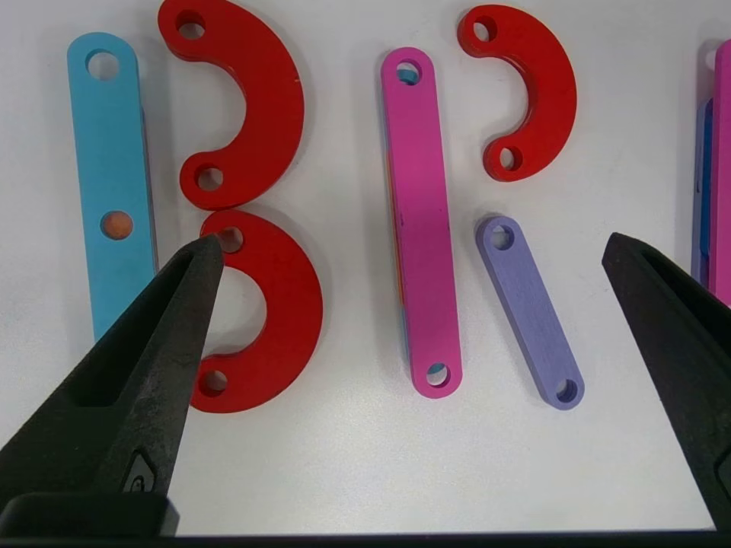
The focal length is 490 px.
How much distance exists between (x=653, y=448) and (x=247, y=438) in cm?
18.3

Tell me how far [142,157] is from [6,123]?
4.8 cm

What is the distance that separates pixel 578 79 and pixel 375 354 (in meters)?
0.144

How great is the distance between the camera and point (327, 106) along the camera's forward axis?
184 millimetres

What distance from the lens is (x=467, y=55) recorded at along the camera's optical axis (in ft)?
0.636

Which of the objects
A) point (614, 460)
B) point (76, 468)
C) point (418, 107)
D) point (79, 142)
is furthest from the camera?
point (614, 460)

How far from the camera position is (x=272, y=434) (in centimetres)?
18.7

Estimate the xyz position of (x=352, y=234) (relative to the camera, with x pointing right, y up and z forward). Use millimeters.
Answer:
(-5, 15, 189)

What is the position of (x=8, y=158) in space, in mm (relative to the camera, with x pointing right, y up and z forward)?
(-118, 38, 164)

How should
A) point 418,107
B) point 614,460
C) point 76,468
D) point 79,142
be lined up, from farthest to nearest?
point 614,460 → point 418,107 → point 79,142 → point 76,468

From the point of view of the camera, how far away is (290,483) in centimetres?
18.9

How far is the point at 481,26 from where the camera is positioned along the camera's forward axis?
0.193 m

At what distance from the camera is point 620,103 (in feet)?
0.689

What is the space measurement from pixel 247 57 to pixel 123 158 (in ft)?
0.176

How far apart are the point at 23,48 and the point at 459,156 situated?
0.514 ft

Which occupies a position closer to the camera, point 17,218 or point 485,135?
point 17,218

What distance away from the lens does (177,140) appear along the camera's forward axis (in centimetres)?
17.4

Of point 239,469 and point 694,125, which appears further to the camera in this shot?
point 694,125

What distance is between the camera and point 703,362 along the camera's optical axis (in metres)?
0.082

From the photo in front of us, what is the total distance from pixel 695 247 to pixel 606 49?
0.099m

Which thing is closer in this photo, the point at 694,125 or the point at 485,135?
the point at 485,135

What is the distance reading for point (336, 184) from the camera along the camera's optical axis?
0.186 metres

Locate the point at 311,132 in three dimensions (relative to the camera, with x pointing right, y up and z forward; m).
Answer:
(-0.020, 0.053, 0.183)
